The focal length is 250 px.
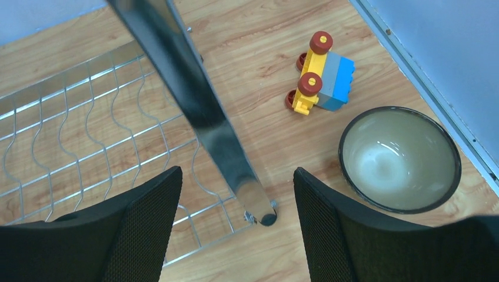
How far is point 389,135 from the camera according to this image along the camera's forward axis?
0.934 ft

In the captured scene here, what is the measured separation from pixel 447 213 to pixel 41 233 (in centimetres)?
35.3

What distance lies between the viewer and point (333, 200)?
93 mm

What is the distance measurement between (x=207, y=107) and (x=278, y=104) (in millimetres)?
245

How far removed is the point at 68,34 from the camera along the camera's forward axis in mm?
472

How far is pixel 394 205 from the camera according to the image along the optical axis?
243 mm

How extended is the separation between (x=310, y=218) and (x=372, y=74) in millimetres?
312

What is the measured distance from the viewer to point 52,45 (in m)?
0.468

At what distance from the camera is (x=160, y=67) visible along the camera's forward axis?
106 mm

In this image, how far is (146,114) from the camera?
38.3 centimetres

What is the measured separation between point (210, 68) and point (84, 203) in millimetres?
265

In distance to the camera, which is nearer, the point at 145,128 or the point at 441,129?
the point at 441,129

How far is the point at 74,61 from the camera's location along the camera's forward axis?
0.445 m

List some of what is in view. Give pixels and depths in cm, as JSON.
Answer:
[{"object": "dark-rimmed bowl", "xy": [400, 159], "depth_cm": 28.9}]

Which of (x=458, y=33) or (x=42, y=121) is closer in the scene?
(x=458, y=33)

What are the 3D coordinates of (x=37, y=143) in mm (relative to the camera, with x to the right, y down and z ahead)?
(-328, 6, 391)

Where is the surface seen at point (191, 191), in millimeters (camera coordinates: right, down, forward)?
(-73, 67, 329)

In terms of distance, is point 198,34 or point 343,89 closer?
point 343,89
